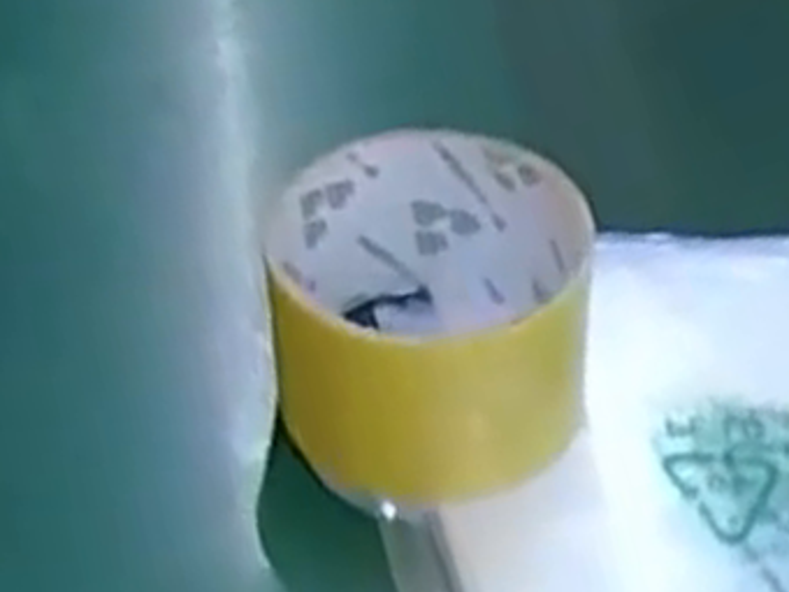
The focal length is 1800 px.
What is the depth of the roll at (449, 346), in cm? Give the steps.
Edge pixels: (426, 128), (426, 508)
Real size ≈ 9.7 cm
Apparent size = 508 − 128 = 380 px
Depth = focal length × real size ÷ apparent size = 1800 × 9.7 ÷ 380 = 45.9 cm
